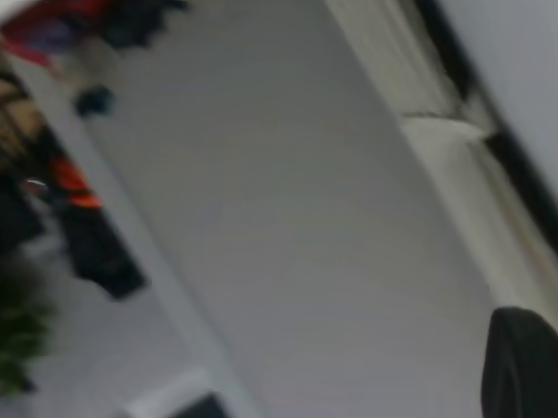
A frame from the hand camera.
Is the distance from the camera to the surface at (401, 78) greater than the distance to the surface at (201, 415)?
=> no
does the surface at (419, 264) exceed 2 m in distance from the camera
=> no
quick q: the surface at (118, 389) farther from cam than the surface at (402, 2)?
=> yes
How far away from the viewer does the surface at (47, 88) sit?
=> 1.37 m
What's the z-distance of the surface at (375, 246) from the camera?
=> 1.33 m
